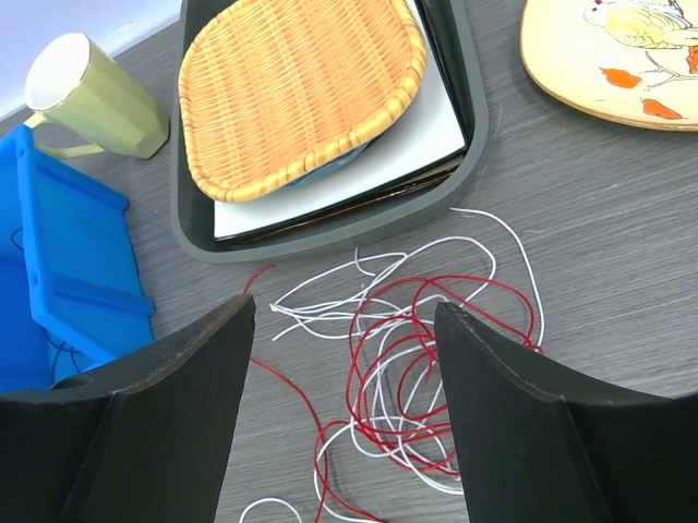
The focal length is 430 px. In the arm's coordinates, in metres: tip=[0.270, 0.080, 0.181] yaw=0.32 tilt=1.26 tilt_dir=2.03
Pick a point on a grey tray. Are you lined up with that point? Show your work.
Grey tray: at (369, 223)
Spot straight below the gripper: (442, 365)
Gap right in the image: about -0.027 m
Gap up in the image: about 0.082 m
Image right, in the arm's axes = (cos(yaw), sin(yaw)) = (cos(0.32), sin(0.32)) = (0.949, 0.315)
Image up, in the arm's axes = (-sin(yaw), cos(yaw)) = (-0.315, 0.949)
Move = gap right * image right + gap up * image up = -0.027 * (0.949, 0.315) + 0.082 * (-0.315, 0.949) = (-0.051, 0.069) m
Goal = tip + move = (0.270, 0.080) + (-0.051, 0.069) = (0.219, 0.149) m
Length of the move = sqrt((-0.051)^2 + 0.069^2) = 0.086 m
Lined up (within 0.02 m)? 0.086 >= 0.02, so no
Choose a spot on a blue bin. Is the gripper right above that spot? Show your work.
Blue bin: at (76, 311)
Spot straight below the gripper: (442, 365)
Gap right in the image: about -0.257 m
Gap up in the image: about 0.040 m
Image right, in the arm's axes = (cos(yaw), sin(yaw)) = (cos(0.32), sin(0.32)) = (0.949, 0.315)
Image up, in the arm's axes = (-sin(yaw), cos(yaw)) = (-0.315, 0.949)
Move = gap right * image right + gap up * image up = -0.257 * (0.949, 0.315) + 0.040 * (-0.315, 0.949) = (-0.256, -0.043) m
Goal = tip + move = (0.270, 0.080) + (-0.256, -0.043) = (0.014, 0.037) m
Length of the move = sqrt((-0.256)^2 + (-0.043)^2) = 0.260 m
Lined up (within 0.02 m)? 0.260 >= 0.02, so no
